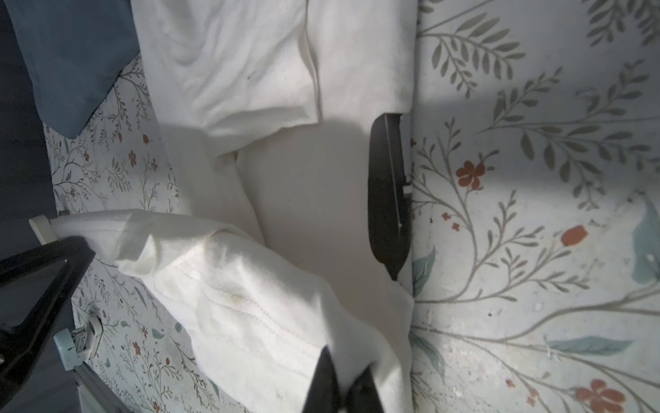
Is the spot at pixel column 153, row 209 further away from the camera than the spot at pixel column 448, row 91?
Options: Yes | No
Answer: Yes
For this image, determine the depth of the spot at pixel column 425, row 146.
Options: 0.145 metres | 0.077 metres | 0.041 metres | 0.272 metres
Answer: 0.145 metres
what depth is the spot at pixel column 262, row 79 at
Options: 0.091 metres | 0.047 metres | 0.024 metres | 0.178 metres
Answer: 0.178 metres
What's the camera's distance to the spot at pixel column 109, row 4?
Options: 0.248 metres | 0.744 metres | 0.358 metres | 0.516 metres
Answer: 0.248 metres
Is it the spot at pixel column 656, row 359 or the spot at pixel column 8, row 152 that's farther from the camera?
Options: the spot at pixel column 8, row 152 | the spot at pixel column 656, row 359
Answer: the spot at pixel column 8, row 152
In three-dimensional space, how far apart are the spot at pixel column 262, row 79 and the spot at pixel column 425, row 146?
Options: 0.107 metres | 0.069 metres | 0.044 metres | 0.165 metres
Answer: 0.107 metres
